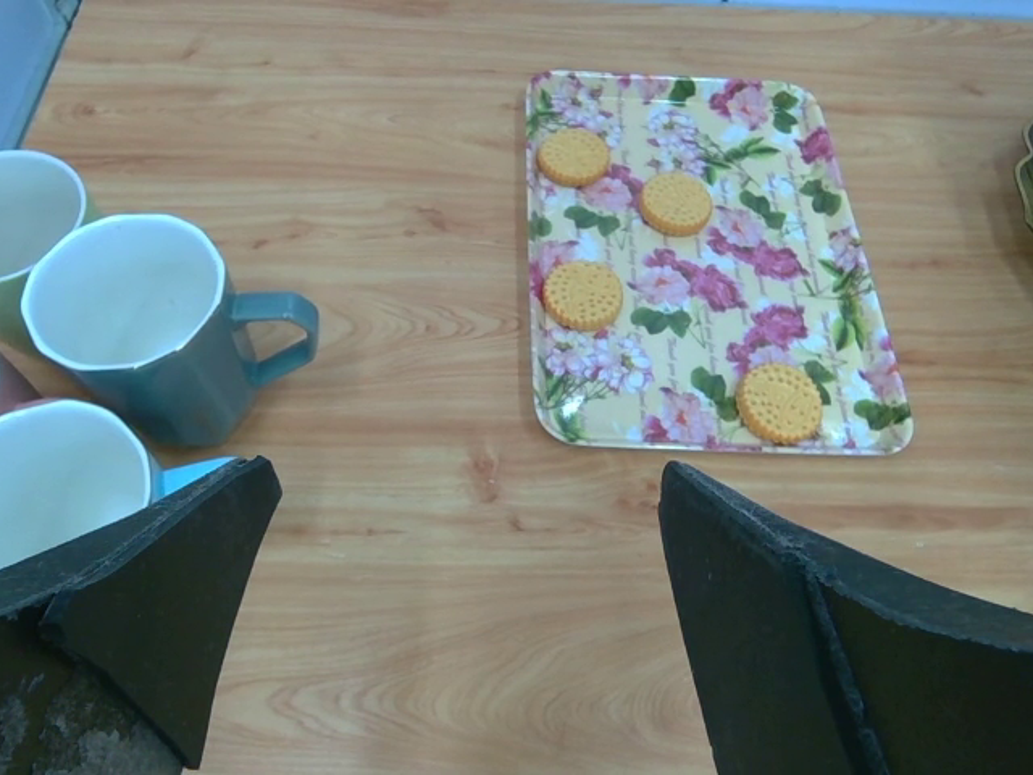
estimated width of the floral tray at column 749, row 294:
0.213 m
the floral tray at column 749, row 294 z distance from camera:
0.436 m
